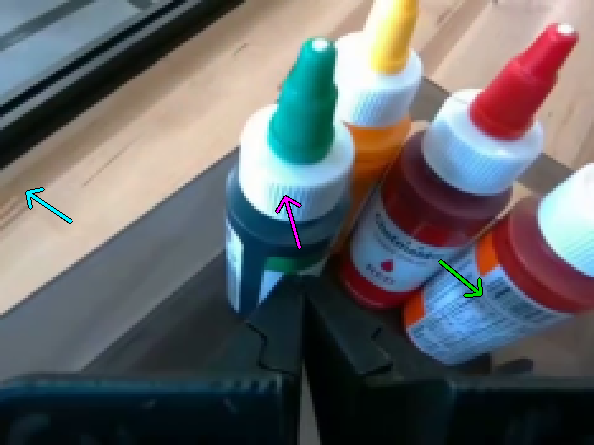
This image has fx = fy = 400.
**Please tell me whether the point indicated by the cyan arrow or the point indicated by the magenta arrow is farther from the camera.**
the point indicated by the cyan arrow

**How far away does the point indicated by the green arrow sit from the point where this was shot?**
0.132 m

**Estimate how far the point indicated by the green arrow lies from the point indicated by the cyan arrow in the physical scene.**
0.202 m

